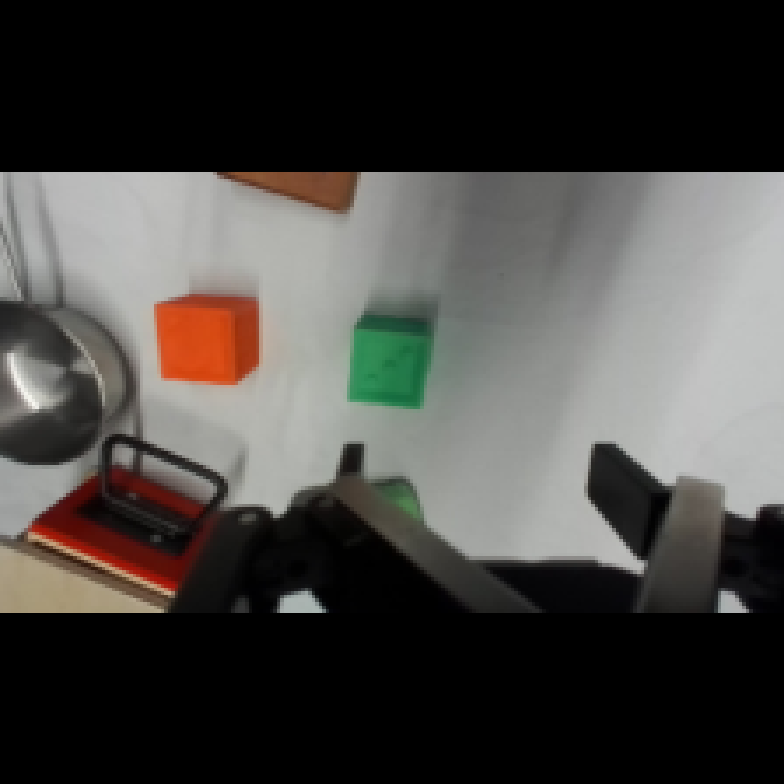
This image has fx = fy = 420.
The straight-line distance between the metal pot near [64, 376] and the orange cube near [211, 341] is 16.8 centimetres.
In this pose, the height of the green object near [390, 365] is 5.3 centimetres.
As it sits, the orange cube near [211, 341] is 4.9 centimetres tall.
